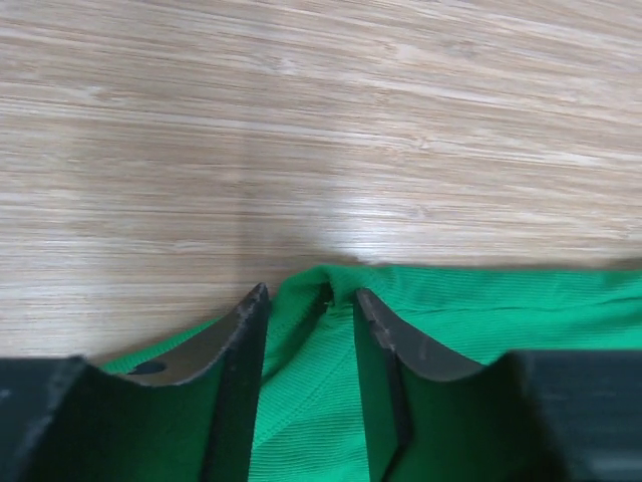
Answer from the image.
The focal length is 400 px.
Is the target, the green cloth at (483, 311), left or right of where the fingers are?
right

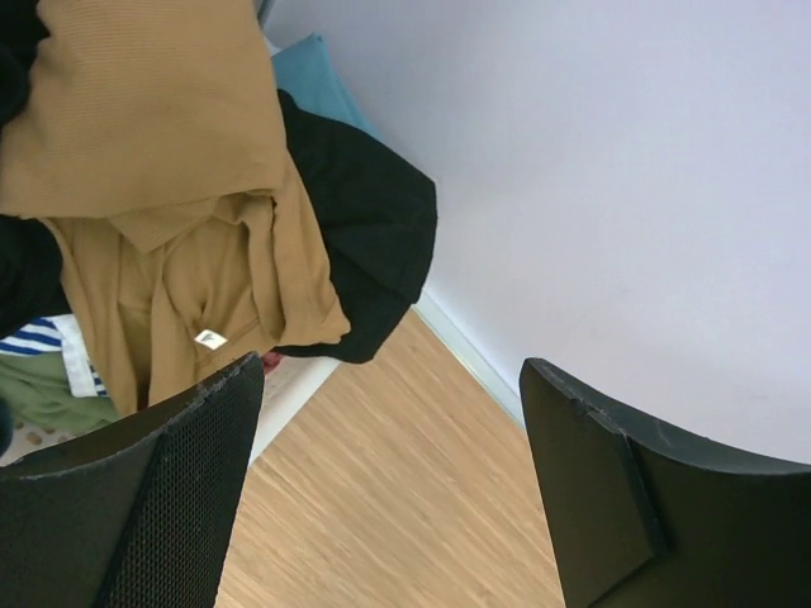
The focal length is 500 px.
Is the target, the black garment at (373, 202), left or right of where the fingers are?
left

